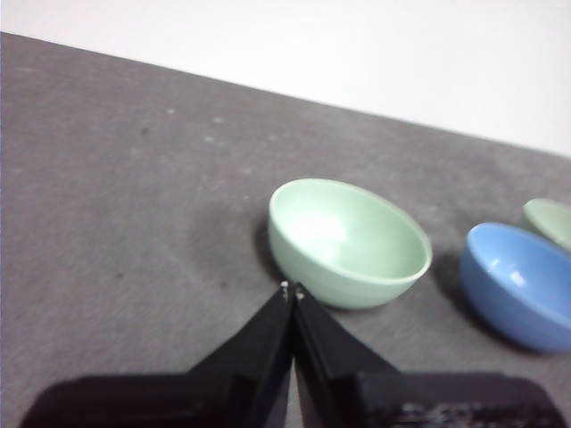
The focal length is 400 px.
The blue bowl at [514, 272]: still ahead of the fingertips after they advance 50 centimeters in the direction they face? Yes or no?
no
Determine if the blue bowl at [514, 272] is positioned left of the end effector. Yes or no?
no
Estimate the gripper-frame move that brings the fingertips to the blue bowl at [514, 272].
right 23.0 centimeters, down 13.2 centimeters and forward 25.9 centimeters
